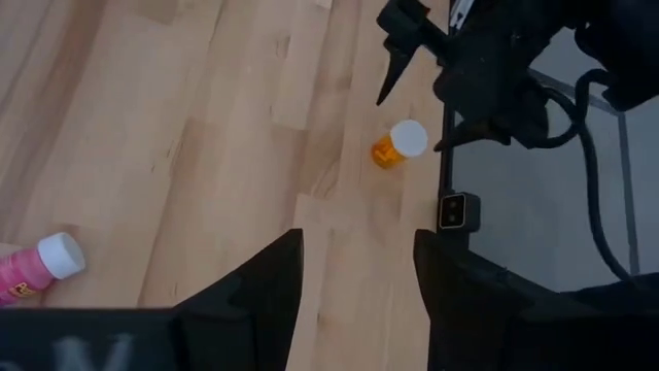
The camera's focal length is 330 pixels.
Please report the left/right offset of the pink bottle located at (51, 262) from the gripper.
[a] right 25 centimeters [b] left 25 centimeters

b

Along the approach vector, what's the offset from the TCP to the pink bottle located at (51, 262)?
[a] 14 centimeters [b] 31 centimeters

a

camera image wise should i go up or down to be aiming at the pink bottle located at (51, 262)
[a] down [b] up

a

